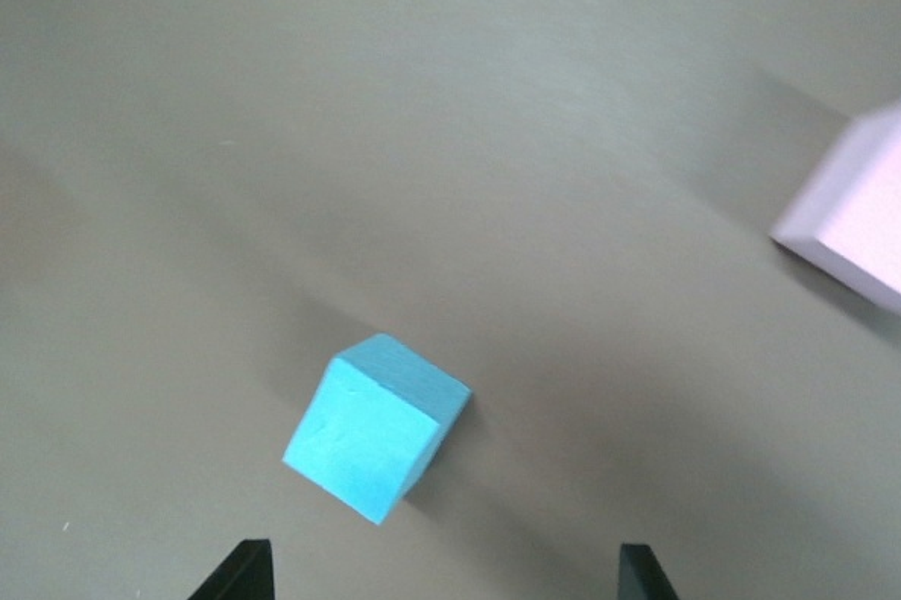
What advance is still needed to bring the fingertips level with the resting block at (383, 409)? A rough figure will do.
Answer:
11 cm
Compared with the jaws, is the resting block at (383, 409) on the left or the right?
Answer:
Left
